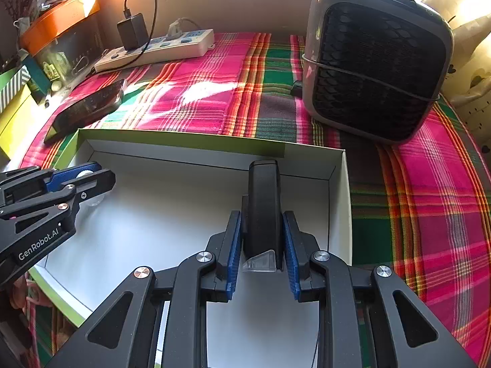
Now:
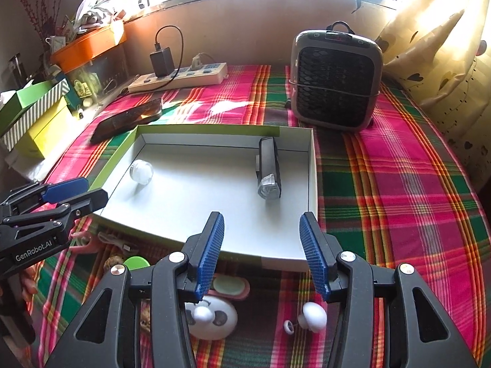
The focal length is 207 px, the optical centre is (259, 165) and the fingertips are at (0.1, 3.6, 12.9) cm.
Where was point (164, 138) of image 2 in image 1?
[116, 146]
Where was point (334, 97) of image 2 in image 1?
[374, 92]
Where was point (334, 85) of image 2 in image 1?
[379, 72]
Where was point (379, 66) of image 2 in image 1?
[449, 54]
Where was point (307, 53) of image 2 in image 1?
[339, 12]
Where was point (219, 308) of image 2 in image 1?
out of view
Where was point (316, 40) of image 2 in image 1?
out of view
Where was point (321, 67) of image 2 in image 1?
[361, 40]
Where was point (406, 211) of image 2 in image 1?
[447, 276]
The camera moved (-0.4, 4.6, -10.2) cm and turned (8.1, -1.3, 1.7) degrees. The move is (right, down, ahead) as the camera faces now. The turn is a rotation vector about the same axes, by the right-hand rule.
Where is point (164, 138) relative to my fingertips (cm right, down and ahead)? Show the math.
Same point in image 1: (116, 146)
Lens distortion: too large to triangulate
Depth ≈ 26.5 cm
Right of the camera ≈ -13.3 cm
Down from the camera ≈ -3.8 cm
Offset = (right, down, depth) − fingertips = (-13.3, -3.8, 26.5) − (0.1, 3.6, 12.9) = (-13.4, -7.4, 13.6) cm
If I closed now, would that point be between the fingertips? no
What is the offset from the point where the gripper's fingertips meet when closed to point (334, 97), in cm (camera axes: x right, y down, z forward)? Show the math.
Same point in image 1: (374, 92)
Lens distortion: too large to triangulate
Depth ≈ 23.5 cm
Right of the camera ≈ 9.2 cm
Down from the camera ≈ -8.4 cm
Offset = (right, down, depth) − fingertips = (9.2, -8.4, 23.5) − (0.1, 3.6, 12.9) = (9.1, -12.0, 10.6) cm
If I closed now, would that point be between the fingertips? no
